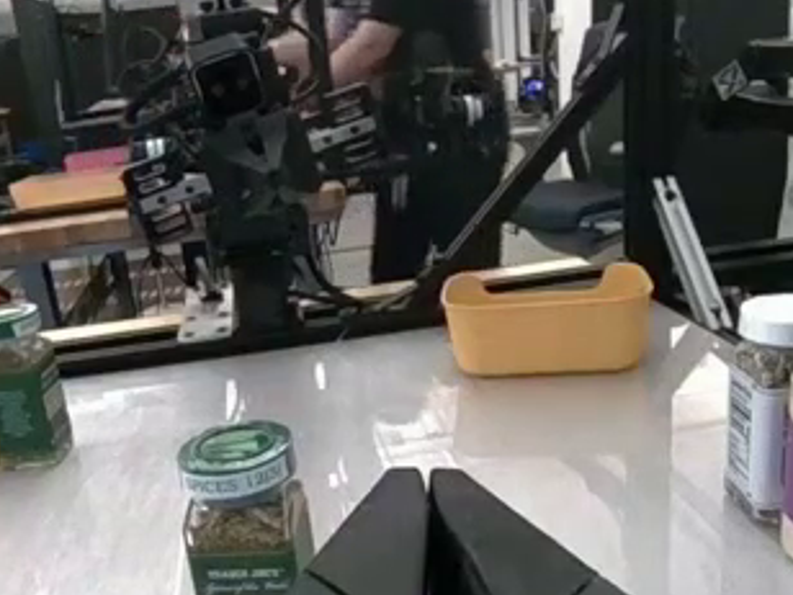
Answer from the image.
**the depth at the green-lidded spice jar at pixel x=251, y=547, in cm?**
31cm.

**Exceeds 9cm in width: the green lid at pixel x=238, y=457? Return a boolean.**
False

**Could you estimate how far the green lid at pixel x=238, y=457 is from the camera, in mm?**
307mm.

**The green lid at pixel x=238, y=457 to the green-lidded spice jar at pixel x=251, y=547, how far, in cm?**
3cm.

